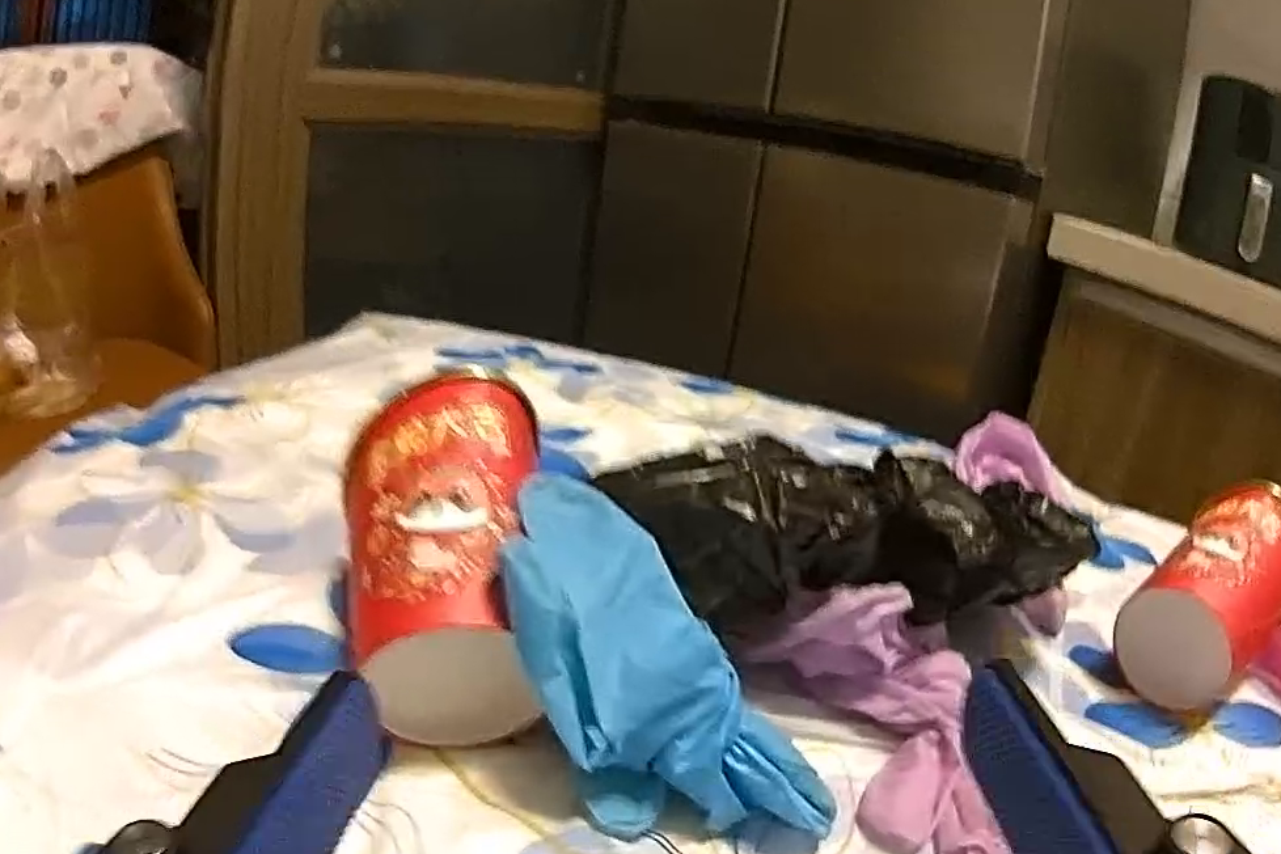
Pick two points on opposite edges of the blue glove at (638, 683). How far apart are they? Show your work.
True span: about 4.3 cm
Edge pixels: (560, 738), (710, 633)
Span in pixels = sqrt((710 - 560)^2 + (738 - 633)^2) = 183 px
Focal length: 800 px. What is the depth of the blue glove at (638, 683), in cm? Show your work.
Depth = focal length * true span / span in pixels = 800 * 4.3 / 183 = 18.8 cm
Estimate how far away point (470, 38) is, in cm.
108.0
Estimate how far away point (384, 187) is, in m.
1.071
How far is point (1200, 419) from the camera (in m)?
0.770
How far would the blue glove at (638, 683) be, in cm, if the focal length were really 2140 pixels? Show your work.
Depth = focal length * true span / span in pixels = 2140 * 4.3 / 183 = 50.3 cm
